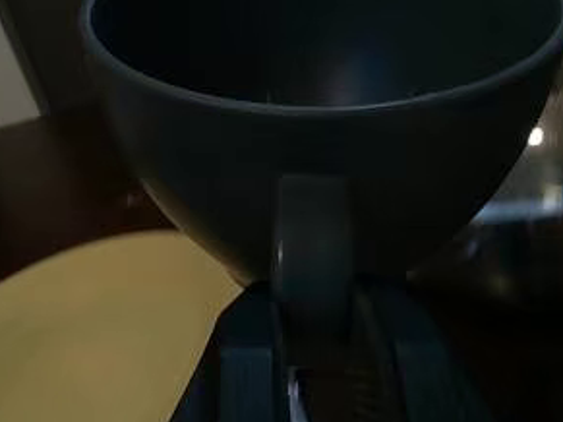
depth offset the surface at (206, 12) relative to the surface at (277, 364) ... 10.2 centimetres
the grey bowl located at (325, 74) or the surface at (405, 237) in front ... the surface at (405, 237)
the surface at (498, 260) z distance from camera ... 30.6 centimetres
lens-to-surface at (548, 155) distance ... 38.6 centimetres
